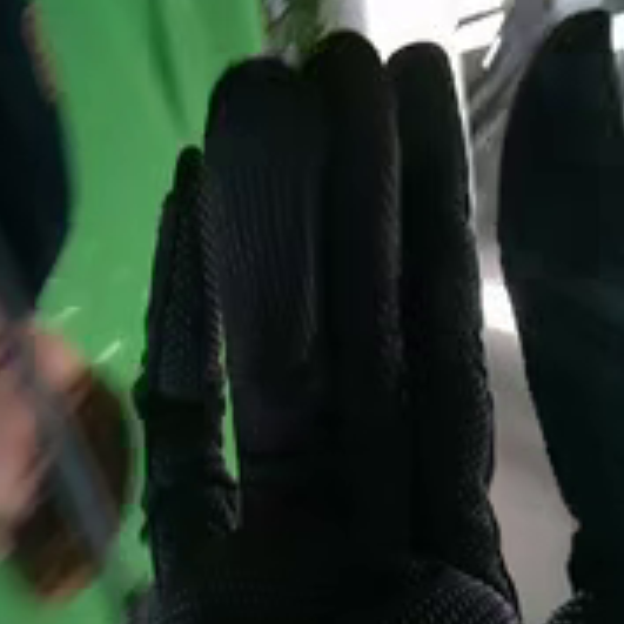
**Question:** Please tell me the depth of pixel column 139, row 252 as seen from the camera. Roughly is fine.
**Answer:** The distance between the lens and pixel column 139, row 252 is 1.2 m.

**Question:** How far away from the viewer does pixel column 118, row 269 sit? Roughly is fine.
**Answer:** From where the picture was taken, pixel column 118, row 269 is about 1.2 m away.

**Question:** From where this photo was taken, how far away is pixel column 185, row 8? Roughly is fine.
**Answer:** Looking through the camera, pixel column 185, row 8 is about 1.3 m away.

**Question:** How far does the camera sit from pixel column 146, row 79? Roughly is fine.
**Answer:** Along the camera's viewing axis, pixel column 146, row 79 is 1.2 m out.

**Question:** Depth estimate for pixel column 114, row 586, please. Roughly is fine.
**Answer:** From the viewpoint of this photo, pixel column 114, row 586 is 1.3 m away.

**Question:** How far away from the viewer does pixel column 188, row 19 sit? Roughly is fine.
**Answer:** From the lens, pixel column 188, row 19 is about 1.3 m away.

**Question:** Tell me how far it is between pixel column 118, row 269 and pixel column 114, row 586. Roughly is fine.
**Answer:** The distance from pixel column 118, row 269 to pixel column 114, row 586 is 0.6 m.

